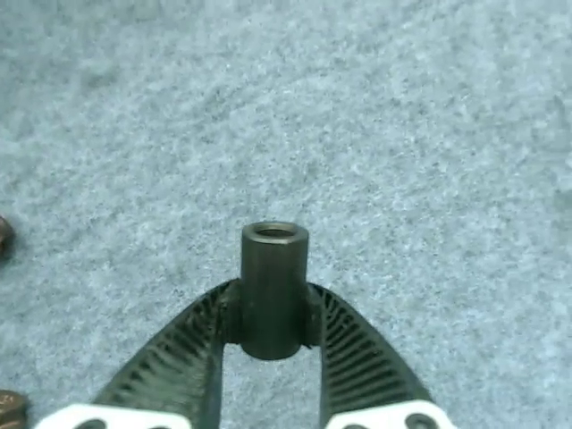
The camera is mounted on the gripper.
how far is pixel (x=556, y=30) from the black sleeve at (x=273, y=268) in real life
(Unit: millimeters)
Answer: Close to 162 millimeters.
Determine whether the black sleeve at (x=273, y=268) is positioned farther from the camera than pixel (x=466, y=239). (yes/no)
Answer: No
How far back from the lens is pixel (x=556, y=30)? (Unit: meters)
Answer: It's 0.170 meters away.
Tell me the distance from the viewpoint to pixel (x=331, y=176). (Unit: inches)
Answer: 6.5 inches.
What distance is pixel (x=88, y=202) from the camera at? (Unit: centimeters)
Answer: It's 17.0 centimeters away.
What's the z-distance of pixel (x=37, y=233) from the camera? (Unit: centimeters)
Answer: Its depth is about 16.9 centimeters.
